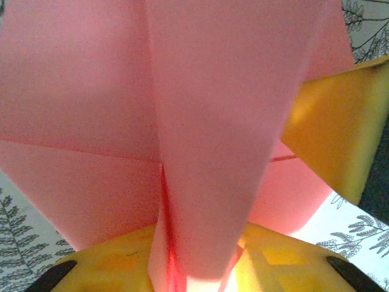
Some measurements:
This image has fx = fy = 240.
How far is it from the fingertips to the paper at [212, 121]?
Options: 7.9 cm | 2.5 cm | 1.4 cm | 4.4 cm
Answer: 4.4 cm
